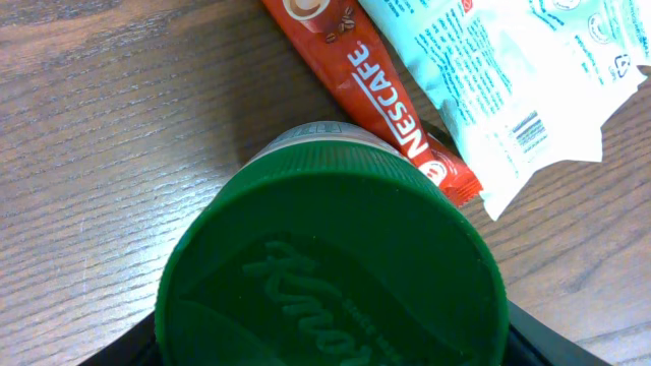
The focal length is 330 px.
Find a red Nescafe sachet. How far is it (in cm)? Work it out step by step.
Position in the image: (376, 92)
Opposite edges: (348, 113), (398, 77)
Size in pixels = √((398 - 348)² + (113 - 77)²) = 62 px
Physical size ≈ 2.3 cm
Depth = focal length × physical size / size in pixels = 330 × 2.3 / 62 = 12.2 cm
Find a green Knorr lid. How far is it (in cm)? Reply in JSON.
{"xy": [331, 265], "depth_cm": 6.4}
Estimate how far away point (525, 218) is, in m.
0.164
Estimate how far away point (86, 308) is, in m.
0.142
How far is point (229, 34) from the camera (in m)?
0.125
